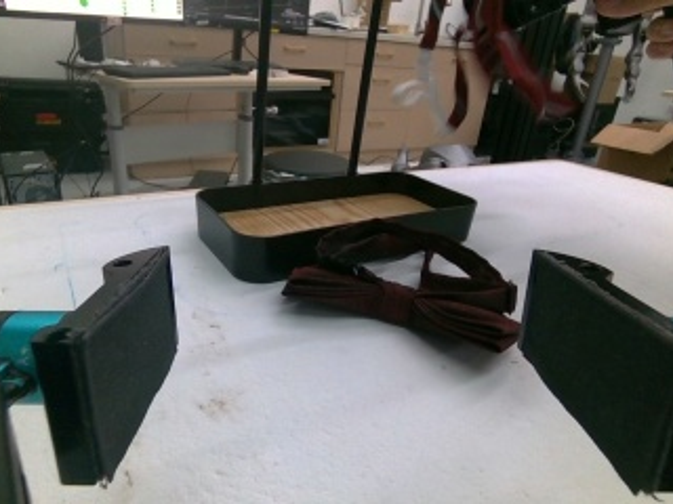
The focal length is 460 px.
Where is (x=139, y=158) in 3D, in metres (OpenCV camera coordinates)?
(-0.774, -0.369, 1.740)

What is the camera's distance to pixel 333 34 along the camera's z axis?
2.619 metres

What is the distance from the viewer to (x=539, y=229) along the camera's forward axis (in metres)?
0.410

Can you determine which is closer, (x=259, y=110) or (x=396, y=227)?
(x=396, y=227)

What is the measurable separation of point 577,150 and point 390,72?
4.825 feet

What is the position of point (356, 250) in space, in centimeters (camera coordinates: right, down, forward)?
(1.2, -0.1, 29.3)

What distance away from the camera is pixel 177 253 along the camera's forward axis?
0.298 metres

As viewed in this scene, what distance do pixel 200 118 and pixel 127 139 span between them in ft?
2.731

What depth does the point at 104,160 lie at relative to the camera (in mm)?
2503

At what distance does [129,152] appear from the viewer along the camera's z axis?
1.700m

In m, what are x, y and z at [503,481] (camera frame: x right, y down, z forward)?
(0.058, 0.081, 0.163)

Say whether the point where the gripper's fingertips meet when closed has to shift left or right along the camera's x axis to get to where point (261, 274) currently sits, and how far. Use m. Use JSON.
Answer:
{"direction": "left", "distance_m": 0.046}

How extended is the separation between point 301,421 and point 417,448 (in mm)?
45

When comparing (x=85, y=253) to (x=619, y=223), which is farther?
(x=619, y=223)

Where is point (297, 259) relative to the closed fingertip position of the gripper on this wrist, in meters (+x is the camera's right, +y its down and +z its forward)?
(-0.025, -0.003, 0.162)

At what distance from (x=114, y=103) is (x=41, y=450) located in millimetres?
1711

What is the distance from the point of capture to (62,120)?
7.637 feet

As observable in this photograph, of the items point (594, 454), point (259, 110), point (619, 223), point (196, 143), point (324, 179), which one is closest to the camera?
point (594, 454)

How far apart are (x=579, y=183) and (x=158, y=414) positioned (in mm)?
566

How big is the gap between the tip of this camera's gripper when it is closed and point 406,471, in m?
0.088

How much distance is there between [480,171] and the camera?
0.587 m

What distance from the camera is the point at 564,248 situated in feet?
1.226

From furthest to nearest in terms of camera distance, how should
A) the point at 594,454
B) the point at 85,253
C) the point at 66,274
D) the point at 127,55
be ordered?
the point at 127,55
the point at 85,253
the point at 66,274
the point at 594,454

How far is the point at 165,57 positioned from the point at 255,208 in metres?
2.290

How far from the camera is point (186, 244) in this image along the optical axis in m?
0.310

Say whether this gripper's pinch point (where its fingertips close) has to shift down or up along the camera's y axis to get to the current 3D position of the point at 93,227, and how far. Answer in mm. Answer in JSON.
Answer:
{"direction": "up", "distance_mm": 25}

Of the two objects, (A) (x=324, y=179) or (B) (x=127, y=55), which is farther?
(B) (x=127, y=55)
